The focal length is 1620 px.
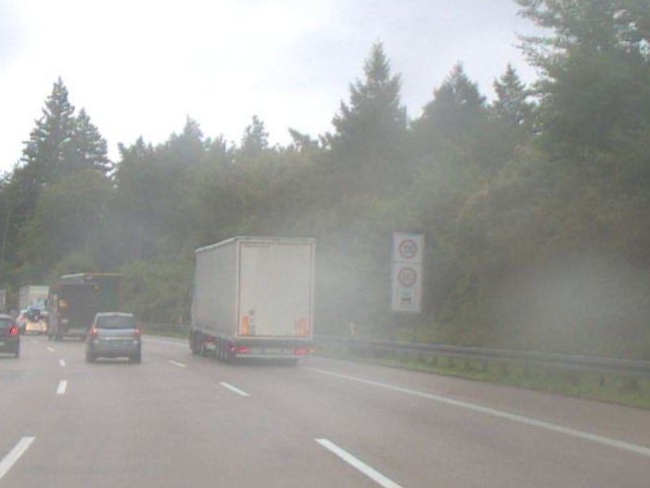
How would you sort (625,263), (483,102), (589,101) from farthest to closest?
(483,102)
(625,263)
(589,101)

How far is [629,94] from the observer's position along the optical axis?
4417cm

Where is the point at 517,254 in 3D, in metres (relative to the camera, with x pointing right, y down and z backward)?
(6.72, 0.35, -57.31)

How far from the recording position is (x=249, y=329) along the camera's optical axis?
50805 mm

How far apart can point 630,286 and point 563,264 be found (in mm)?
3134

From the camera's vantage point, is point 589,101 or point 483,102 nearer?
point 589,101

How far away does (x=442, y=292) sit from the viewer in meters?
62.6

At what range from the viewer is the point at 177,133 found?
50.7 metres

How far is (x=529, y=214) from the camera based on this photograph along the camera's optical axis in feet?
186

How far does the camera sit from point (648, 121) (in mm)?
42478

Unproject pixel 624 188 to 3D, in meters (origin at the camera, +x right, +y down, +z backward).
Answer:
(7.89, -1.36, -43.46)

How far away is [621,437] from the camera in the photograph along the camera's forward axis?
863 inches

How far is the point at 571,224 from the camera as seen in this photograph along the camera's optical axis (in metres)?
52.6

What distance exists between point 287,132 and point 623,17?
36.4ft

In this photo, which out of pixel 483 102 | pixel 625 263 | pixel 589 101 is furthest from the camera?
pixel 483 102

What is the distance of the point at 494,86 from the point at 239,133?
1492 centimetres

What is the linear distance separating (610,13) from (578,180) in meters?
4.62

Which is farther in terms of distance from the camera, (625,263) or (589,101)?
(625,263)

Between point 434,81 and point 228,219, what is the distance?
14.6 m

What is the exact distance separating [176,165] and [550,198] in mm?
13497

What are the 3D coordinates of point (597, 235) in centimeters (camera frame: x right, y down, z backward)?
(820, -22, -4957)

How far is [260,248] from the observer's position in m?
50.9
